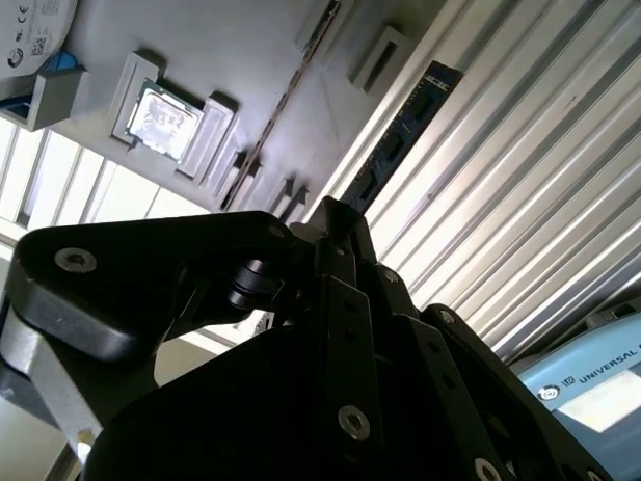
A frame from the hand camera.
[request] how far away is the ram at (403,128) from the camera in this shot
Round it.
[reply] I'd say 14 cm.
[request] How far is it from point (411,311) over to the ram at (403,128)? Round it.
[reply] roughly 7 cm
[request] Work out whether point (33,401) or point (116,69) is the more distant one.
[reply] My answer is point (116,69).
[request] Estimate the true distance between point (510,67) and point (556,115). Round it.
[reply] Roughly 5 cm.
